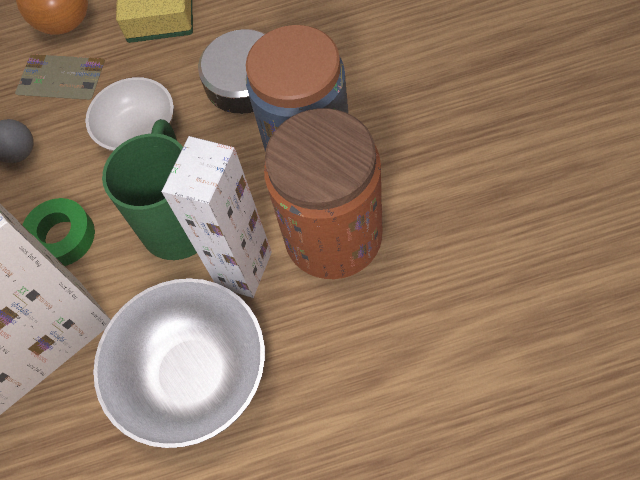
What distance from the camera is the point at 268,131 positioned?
0.601m

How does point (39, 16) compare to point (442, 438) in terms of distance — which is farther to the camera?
point (39, 16)

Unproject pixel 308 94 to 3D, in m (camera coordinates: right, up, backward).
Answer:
(-0.009, 0.113, -0.551)

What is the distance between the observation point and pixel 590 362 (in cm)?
56.8

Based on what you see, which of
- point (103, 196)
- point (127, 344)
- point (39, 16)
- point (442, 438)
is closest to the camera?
point (442, 438)

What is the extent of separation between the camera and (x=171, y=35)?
756mm

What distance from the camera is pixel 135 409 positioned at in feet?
1.869

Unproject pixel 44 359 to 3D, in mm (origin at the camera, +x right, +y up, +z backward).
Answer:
(-227, -98, -583)

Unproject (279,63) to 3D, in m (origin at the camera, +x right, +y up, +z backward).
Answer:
(-0.032, 0.141, -0.566)

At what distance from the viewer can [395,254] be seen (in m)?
0.625

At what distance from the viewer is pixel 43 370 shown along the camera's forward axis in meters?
0.593

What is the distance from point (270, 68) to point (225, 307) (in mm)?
200

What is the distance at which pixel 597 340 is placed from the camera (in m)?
0.576

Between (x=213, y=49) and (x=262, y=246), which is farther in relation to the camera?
(x=213, y=49)

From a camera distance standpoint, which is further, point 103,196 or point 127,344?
point 103,196

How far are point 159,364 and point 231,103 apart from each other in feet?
0.851

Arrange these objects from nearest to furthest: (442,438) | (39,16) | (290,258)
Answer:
(442,438), (290,258), (39,16)

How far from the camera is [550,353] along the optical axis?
1.885 ft

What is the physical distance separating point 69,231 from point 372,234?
279 millimetres

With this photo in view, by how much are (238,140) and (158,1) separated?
17.9cm

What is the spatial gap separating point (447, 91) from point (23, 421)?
48.9cm

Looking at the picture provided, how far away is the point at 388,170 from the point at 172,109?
0.711 ft

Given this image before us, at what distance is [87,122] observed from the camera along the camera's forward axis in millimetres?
687
